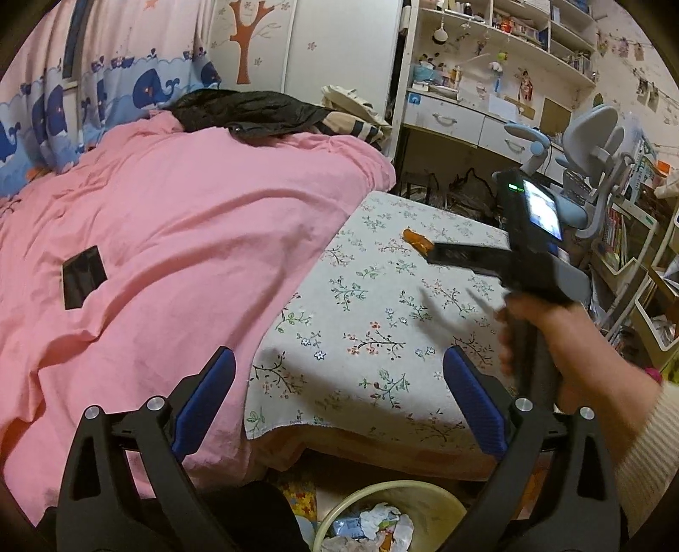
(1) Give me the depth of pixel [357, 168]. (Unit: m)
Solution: 0.671
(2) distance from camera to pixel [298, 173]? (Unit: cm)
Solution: 45.5
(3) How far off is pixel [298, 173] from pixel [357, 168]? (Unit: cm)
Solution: 27.1
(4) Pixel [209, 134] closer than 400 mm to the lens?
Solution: nope
